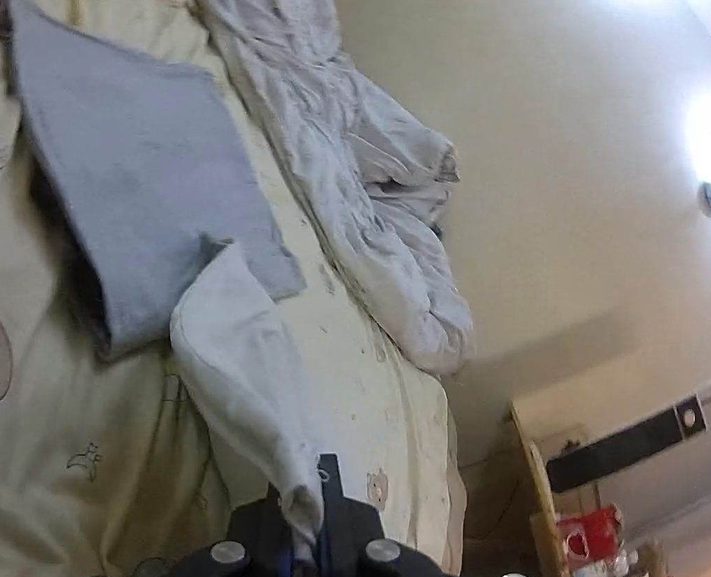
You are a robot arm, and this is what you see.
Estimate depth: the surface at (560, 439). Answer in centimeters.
131.7
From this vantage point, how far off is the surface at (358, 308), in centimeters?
78.9
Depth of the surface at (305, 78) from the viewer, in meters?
0.897
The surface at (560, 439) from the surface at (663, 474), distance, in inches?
19.1
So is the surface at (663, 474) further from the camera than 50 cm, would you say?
Yes.
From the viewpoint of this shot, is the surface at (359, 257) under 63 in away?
Yes.
